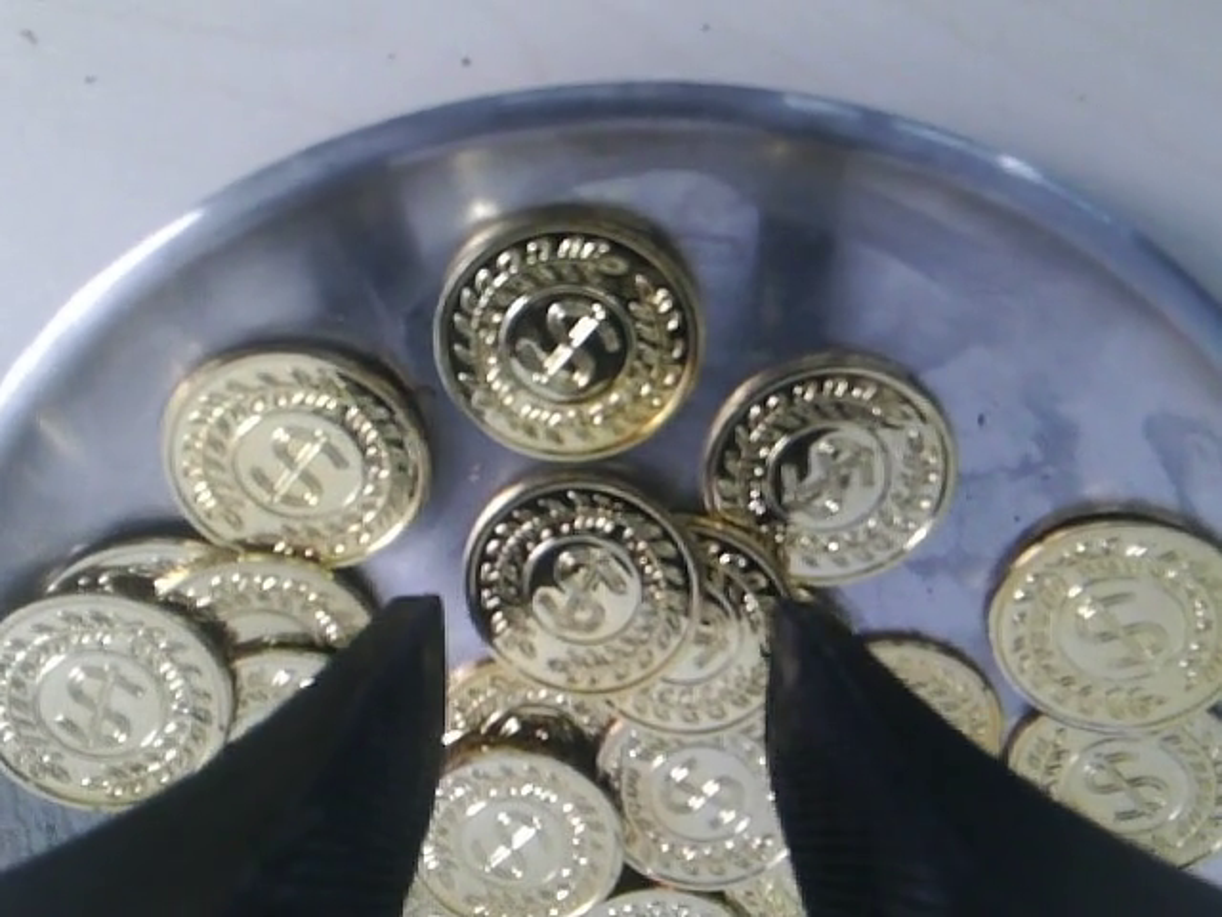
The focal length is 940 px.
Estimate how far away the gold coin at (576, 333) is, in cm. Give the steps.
Physical span ≈ 3.4 cm
Endpoints: (436, 333), (699, 333)
Span in the image = 699 - 436 = 263 px
Depth = focal length · physical span / span in the image = 940 · 3.4 / 263 = 12.2 cm
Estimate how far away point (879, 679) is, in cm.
9.5
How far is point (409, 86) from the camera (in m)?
0.115
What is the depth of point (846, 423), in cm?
12.7
